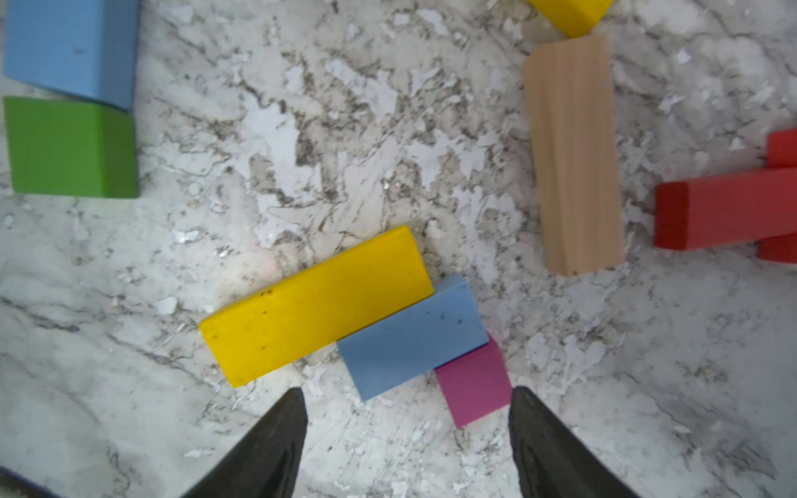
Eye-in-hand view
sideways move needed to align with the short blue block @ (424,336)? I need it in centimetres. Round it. Around 1 cm right.
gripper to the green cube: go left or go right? Easy: left.
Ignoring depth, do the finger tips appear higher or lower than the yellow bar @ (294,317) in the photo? The finger tips are lower in the photo.
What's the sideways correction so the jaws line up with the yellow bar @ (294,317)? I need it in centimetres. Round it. That's 4 cm left.
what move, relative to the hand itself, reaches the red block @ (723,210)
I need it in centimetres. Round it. 14 cm right, 5 cm up and 6 cm forward from the fingertips.
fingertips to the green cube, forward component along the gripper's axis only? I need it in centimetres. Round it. 4 cm forward.
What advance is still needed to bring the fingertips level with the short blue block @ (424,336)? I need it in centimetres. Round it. 3 cm.
